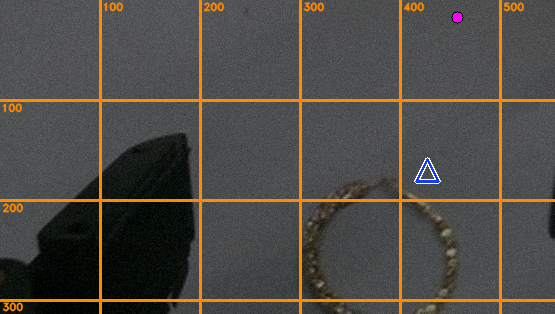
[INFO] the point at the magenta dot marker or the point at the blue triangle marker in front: The point at the blue triangle marker
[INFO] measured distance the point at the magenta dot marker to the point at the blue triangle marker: 7 cm
